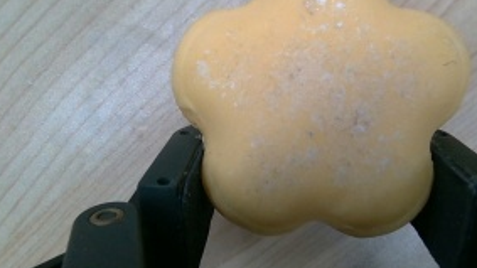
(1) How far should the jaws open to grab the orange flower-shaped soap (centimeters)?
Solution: approx. 6 centimetres
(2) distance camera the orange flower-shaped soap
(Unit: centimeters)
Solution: approx. 7 centimetres
